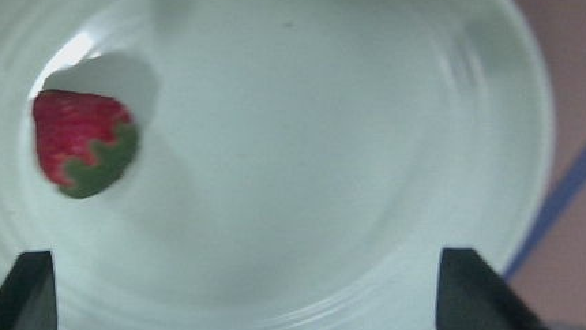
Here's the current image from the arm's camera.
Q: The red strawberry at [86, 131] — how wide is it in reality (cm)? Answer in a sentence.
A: Width-wise, the red strawberry at [86, 131] comes in at 2.9cm.
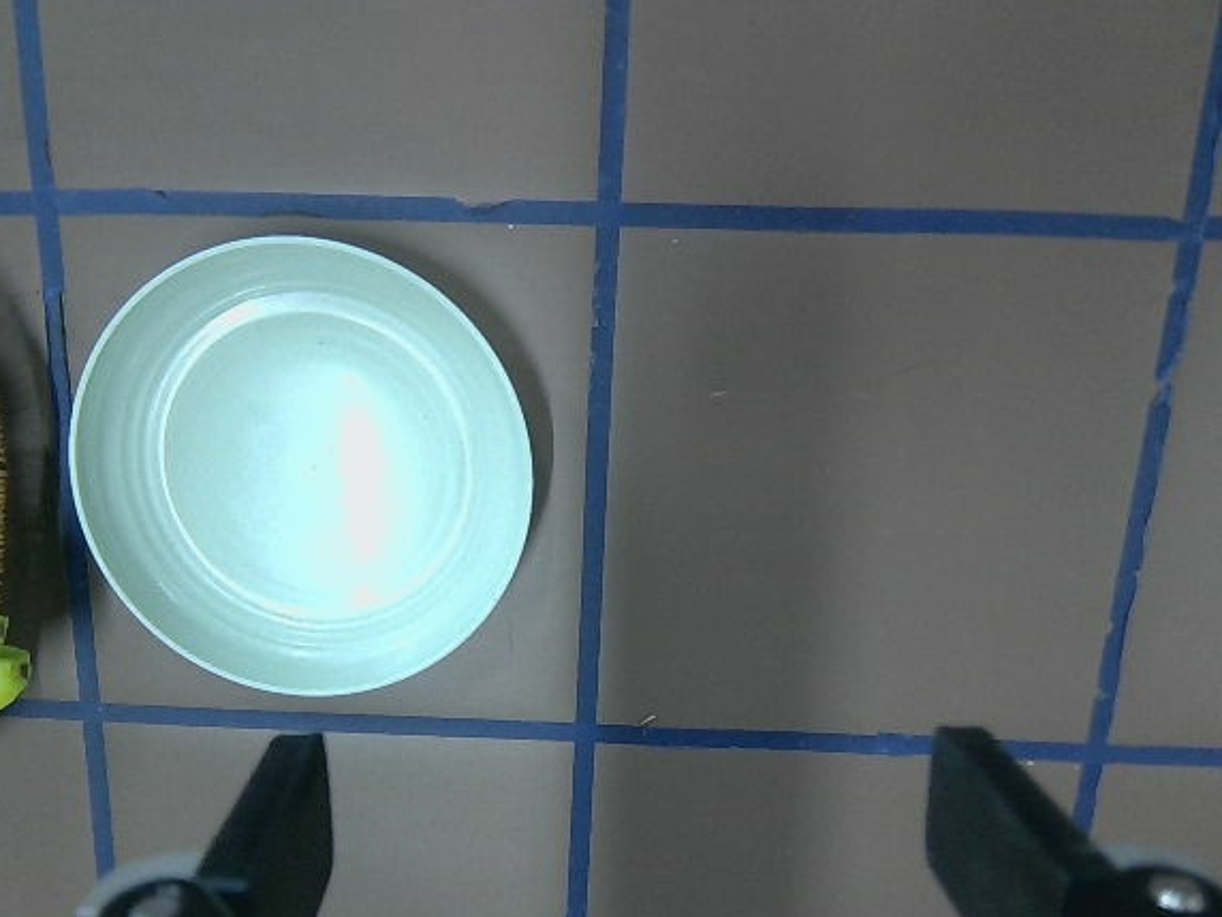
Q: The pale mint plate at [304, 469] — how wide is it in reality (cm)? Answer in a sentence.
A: Width-wise, the pale mint plate at [304, 469] comes in at 19.3cm.
